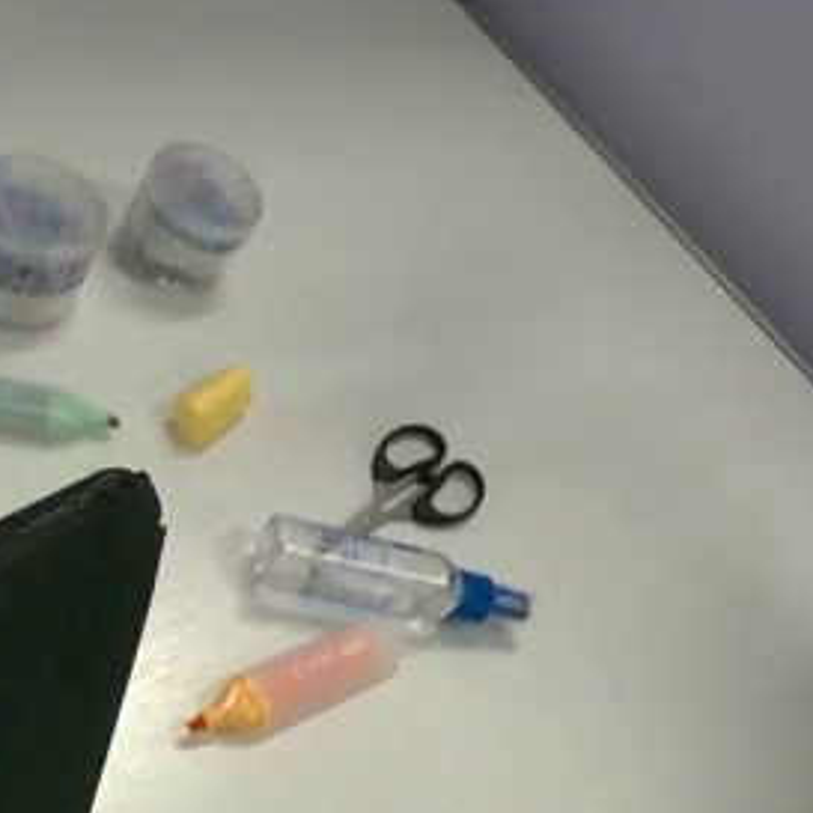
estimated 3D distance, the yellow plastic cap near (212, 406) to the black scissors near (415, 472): 111mm
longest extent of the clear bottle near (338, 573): 126mm
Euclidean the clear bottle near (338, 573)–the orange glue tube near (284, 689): 55mm
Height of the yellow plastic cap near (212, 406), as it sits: 20mm
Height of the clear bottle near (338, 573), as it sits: 29mm
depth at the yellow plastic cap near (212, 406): 524mm
